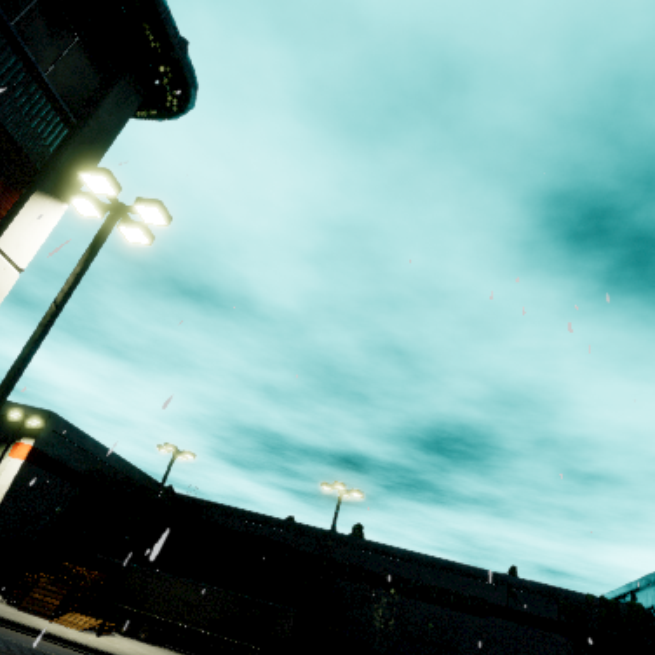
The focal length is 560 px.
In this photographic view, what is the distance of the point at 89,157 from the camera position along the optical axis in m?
12.8

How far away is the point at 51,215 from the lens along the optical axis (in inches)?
479

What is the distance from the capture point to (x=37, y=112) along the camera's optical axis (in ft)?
37.7

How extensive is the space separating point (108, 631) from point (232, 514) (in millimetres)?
23647

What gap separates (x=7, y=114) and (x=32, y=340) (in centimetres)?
446

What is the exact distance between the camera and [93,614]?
4070cm

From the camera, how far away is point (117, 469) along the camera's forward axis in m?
49.7

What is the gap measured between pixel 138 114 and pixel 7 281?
20.8 ft

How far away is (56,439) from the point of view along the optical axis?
42.3 meters

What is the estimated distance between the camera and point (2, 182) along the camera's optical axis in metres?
11.1

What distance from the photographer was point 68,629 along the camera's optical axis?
31480 millimetres

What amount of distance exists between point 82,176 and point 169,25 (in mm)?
4245

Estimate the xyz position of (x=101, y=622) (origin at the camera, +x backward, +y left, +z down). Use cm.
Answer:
(-3207, 1169, 1507)

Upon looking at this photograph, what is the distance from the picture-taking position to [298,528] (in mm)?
55902

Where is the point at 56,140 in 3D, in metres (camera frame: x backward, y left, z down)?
(-12.11, 5.87, -4.19)

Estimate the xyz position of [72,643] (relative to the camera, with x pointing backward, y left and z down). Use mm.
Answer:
(-27452, 11254, 13731)
